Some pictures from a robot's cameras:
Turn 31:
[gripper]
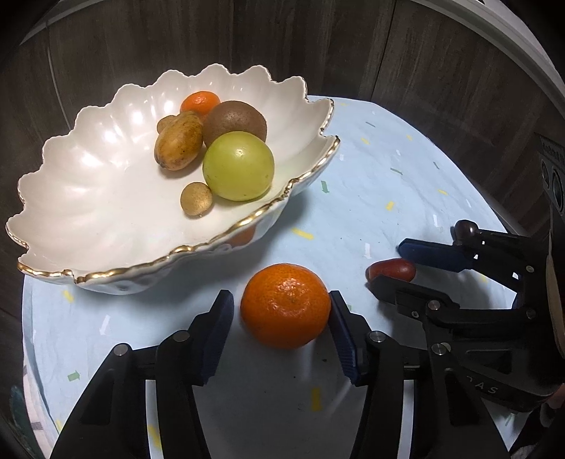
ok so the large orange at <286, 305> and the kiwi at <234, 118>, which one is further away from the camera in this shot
The kiwi

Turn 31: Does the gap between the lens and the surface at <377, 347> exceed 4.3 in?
No

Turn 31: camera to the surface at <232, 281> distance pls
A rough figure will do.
Around 5 in

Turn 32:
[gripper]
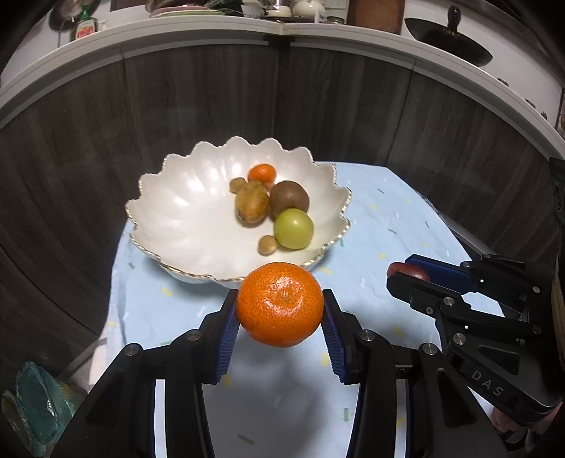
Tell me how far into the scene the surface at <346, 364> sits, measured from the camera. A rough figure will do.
Around 3 in

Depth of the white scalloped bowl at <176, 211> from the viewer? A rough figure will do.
Around 11 in

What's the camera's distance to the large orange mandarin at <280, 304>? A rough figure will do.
Around 4 in

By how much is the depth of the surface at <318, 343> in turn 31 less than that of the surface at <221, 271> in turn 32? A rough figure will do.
5 in

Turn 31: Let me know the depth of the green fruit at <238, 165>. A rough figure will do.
Around 5 in

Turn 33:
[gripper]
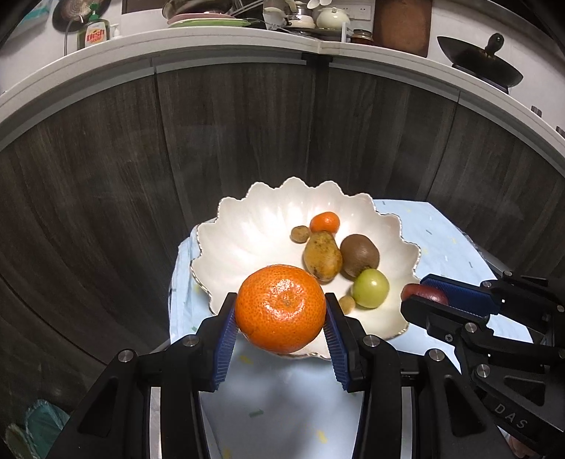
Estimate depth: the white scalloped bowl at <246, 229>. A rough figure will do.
Around 13 in

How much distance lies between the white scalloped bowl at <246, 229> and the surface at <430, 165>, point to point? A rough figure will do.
Around 18 in

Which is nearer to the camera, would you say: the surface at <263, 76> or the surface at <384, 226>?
The surface at <384, 226>

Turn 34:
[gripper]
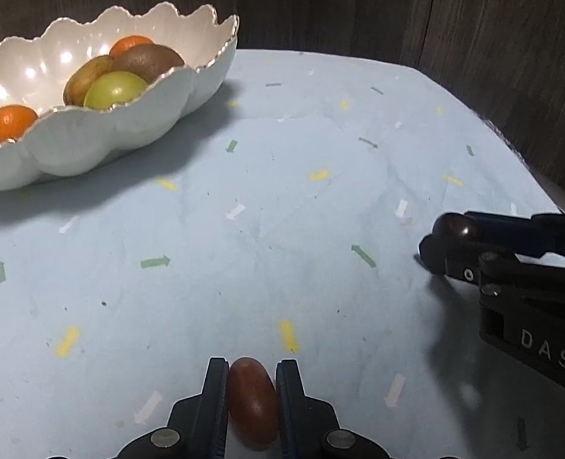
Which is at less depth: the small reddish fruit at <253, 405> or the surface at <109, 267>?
The small reddish fruit at <253, 405>

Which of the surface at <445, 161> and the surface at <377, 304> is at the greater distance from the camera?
The surface at <445, 161>

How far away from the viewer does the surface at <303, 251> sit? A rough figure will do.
Around 7 in

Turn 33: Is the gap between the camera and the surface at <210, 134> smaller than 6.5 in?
No

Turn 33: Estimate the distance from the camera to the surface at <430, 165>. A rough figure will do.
Around 18 in

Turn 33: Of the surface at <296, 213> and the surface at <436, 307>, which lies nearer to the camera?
The surface at <436, 307>

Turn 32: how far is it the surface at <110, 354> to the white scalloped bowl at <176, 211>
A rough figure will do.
Around 9 in

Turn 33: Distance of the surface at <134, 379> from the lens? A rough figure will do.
Around 2 in

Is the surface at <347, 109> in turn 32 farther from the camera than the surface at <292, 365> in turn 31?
Yes

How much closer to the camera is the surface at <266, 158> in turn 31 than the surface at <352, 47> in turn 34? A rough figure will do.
15 in

